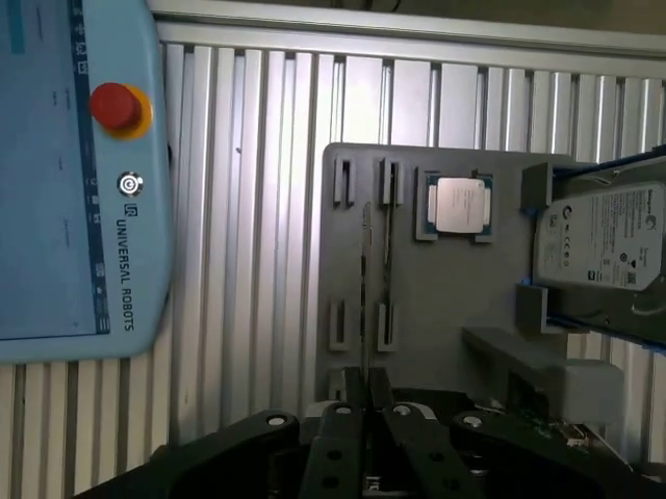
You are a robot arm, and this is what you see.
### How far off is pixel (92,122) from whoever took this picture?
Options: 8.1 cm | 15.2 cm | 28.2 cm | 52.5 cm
28.2 cm

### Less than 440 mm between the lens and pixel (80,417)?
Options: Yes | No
Yes

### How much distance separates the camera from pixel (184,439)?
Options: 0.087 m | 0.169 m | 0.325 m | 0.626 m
0.325 m

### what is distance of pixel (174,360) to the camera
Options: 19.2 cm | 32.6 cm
32.6 cm

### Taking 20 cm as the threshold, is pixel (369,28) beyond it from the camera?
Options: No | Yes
Yes

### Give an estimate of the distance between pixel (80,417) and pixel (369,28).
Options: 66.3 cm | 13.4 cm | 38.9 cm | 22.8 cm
38.9 cm

